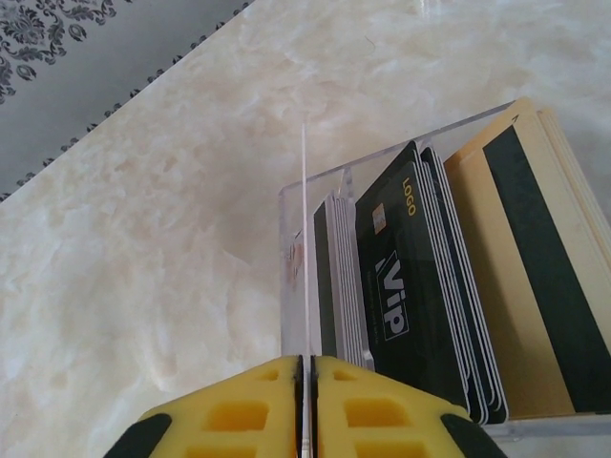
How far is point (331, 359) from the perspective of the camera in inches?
3.41

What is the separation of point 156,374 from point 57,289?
113 millimetres

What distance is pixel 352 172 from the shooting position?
0.511 feet

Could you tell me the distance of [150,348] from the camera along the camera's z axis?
211mm

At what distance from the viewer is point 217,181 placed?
0.252m

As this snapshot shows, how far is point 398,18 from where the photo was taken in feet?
0.869

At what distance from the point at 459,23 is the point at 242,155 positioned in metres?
0.167

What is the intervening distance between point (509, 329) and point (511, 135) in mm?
63

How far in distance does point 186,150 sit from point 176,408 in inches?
9.50

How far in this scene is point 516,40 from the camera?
221mm

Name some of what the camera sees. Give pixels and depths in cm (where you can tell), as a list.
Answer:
- black VIP card (396, 276): 13.4 cm
- thin white credit card (305, 243)
- clear box (286, 286)

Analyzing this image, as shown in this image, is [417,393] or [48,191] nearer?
[417,393]

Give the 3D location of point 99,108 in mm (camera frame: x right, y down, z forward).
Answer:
(-218, -132, 393)

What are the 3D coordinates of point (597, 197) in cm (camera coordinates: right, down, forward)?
(13.1, -1.6, 16.7)

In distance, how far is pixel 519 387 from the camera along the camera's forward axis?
10.3 cm

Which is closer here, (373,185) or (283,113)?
(373,185)

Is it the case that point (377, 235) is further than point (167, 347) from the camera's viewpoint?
No

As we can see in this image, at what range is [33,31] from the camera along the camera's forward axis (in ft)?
1.058
